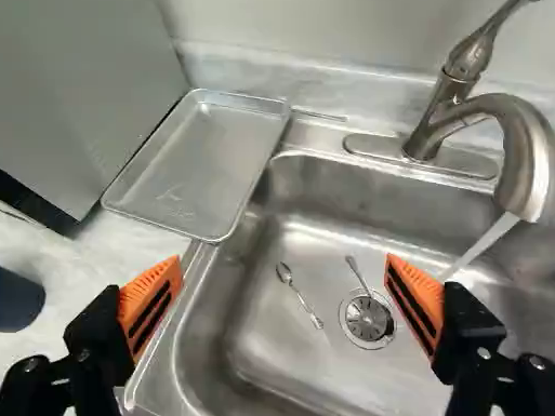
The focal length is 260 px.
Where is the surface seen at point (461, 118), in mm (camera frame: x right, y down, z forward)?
(226, -110, 308)

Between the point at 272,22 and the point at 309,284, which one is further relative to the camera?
the point at 309,284

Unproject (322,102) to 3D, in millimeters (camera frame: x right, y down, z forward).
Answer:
(92, -214, 514)

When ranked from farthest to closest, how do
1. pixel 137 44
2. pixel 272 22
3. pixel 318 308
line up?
pixel 318 308 → pixel 272 22 → pixel 137 44

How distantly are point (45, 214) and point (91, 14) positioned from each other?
27.0cm

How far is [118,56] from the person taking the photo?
0.38 meters

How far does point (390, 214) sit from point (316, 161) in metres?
0.19

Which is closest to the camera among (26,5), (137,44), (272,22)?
(26,5)

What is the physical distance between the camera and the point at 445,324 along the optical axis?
0.12 meters

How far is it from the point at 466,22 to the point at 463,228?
0.34 metres

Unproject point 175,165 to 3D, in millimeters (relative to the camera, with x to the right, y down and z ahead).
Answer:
(-187, -78, 476)

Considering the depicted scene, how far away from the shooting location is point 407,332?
0.51m

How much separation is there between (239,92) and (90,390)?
1.836 feet

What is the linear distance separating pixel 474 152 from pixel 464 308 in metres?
0.44

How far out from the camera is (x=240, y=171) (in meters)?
0.46

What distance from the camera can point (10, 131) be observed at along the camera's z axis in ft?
0.92

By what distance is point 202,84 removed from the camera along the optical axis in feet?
1.86

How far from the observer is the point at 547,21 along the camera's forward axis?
32.4 centimetres

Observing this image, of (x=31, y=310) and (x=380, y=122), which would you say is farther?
(x=380, y=122)

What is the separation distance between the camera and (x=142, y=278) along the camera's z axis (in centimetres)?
14.7

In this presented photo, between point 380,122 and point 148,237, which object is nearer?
point 148,237

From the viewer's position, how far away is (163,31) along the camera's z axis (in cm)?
44.8

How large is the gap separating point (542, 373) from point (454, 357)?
29 millimetres
